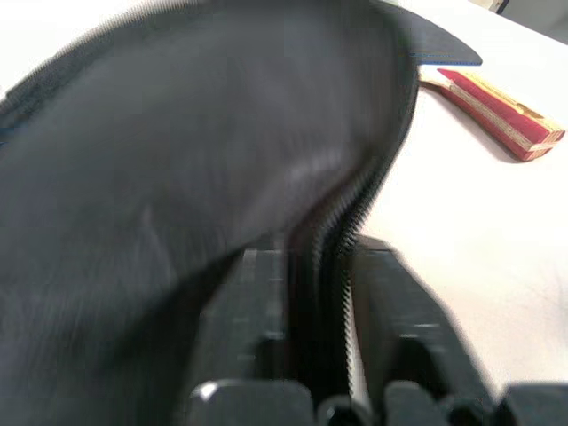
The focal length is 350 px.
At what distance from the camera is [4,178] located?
0.472 feet

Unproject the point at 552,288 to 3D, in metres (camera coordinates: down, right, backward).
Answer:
(0.036, 0.129, -0.166)

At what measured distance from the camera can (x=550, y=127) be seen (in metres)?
0.23

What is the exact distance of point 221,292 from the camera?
0.07m

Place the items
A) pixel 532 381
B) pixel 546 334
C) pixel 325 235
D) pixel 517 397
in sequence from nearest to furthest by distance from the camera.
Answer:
pixel 517 397, pixel 325 235, pixel 532 381, pixel 546 334

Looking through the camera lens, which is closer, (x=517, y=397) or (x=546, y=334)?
(x=517, y=397)

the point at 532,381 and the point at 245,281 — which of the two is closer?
the point at 245,281

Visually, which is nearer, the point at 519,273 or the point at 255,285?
the point at 255,285

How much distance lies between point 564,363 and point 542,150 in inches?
5.99

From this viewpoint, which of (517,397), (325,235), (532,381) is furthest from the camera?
(532,381)

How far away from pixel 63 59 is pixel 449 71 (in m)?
0.27

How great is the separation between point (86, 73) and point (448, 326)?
0.19 m

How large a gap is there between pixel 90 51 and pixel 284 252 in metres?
0.18

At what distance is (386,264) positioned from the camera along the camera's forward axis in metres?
0.08

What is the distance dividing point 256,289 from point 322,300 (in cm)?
2.2

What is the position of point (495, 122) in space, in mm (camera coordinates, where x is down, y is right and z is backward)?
(-66, 149, -244)

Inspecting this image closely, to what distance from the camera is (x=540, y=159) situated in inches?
9.78

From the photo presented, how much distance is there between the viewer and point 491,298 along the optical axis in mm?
152

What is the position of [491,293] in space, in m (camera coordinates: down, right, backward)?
(0.035, 0.092, -0.154)

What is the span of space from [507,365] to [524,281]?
0.05m

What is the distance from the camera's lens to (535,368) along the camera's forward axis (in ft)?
0.45

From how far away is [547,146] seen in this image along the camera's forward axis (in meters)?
0.23

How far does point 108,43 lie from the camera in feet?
0.62
